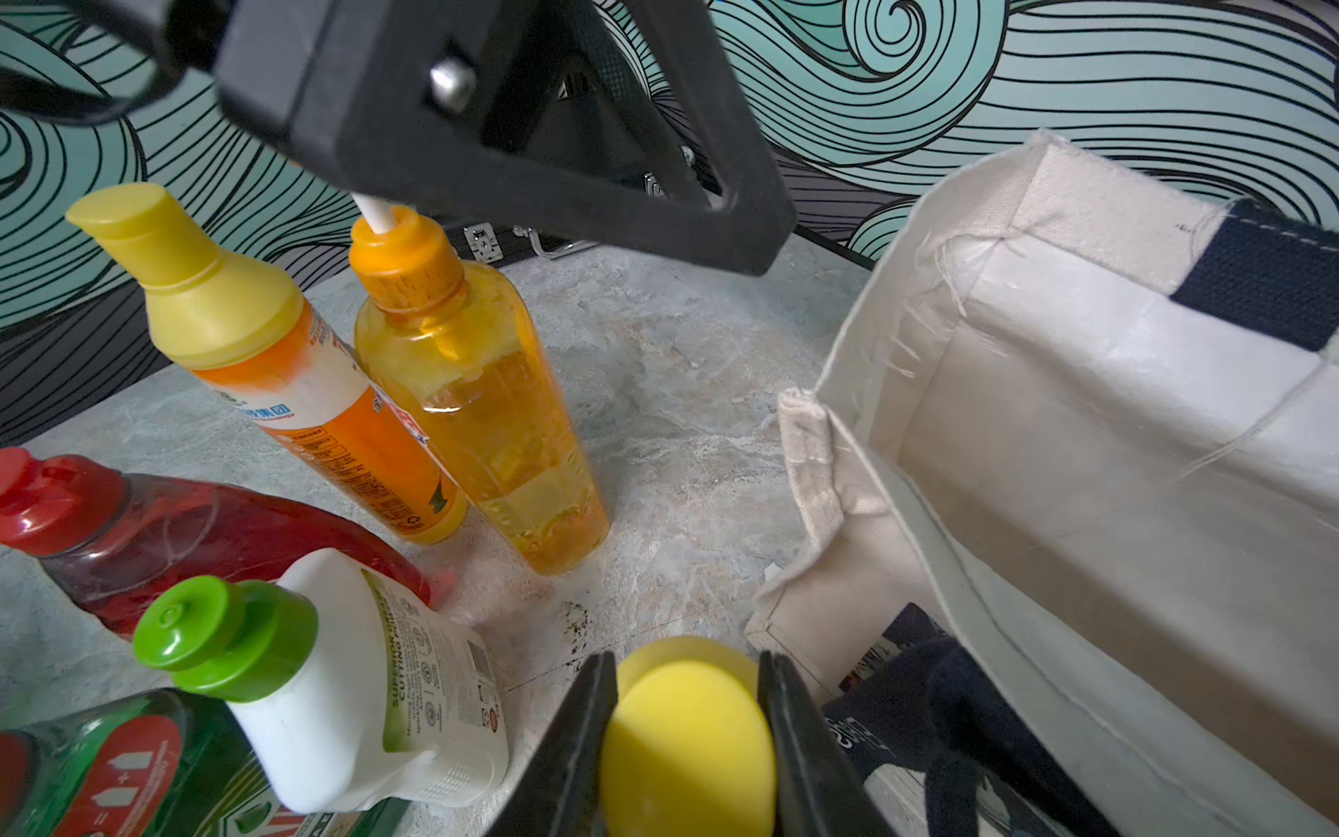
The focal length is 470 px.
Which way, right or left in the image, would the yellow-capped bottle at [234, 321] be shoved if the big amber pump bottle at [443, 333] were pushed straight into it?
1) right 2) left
2) left
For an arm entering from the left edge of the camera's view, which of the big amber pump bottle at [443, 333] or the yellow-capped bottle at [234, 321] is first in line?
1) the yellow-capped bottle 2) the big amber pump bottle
1) the yellow-capped bottle
